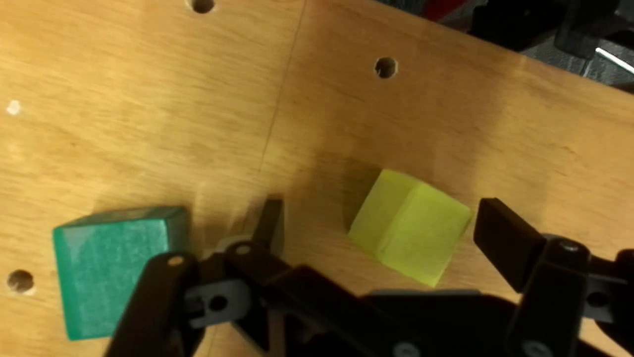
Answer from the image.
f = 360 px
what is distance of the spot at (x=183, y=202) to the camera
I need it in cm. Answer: 15.3 cm
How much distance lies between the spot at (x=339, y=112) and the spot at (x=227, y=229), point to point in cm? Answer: 7.0 cm
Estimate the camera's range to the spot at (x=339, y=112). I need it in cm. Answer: 15.8 cm
